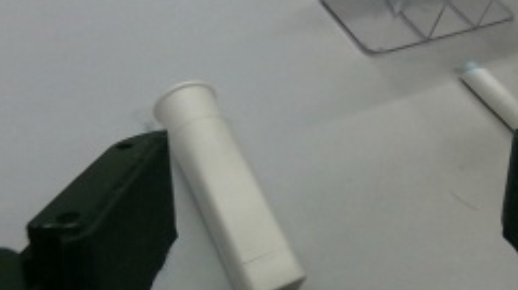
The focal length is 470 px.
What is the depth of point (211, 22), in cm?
25.3
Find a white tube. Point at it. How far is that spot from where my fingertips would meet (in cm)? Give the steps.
Where the fingertips would meet: at (342, 155), depth ≈ 11.4 cm
White tube: at (228, 194), depth ≈ 16.3 cm
Ahead = object depth - fingertip depth = 16.3 - 11.4 = 4.9 cm
Right of the fingertips ≈ -3.5 cm
Down from the fingertips ≈ 1.7 cm
Total distance = √(ahead² + right² + down²) = √(4.9² + (-3.5)² + 1.7²) = 6.3 cm
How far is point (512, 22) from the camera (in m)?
0.311
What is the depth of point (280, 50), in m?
0.248
